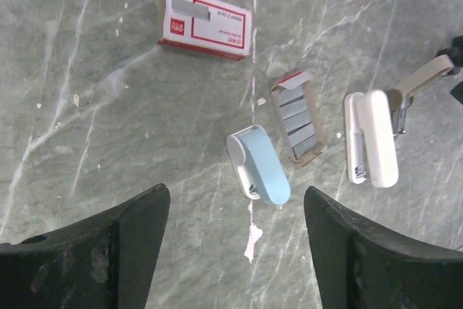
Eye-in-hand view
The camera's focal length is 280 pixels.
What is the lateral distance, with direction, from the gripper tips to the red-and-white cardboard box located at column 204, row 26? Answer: left by 2.6 centimeters
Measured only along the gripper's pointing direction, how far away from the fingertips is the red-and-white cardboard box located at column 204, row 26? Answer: approximately 11.8 centimeters
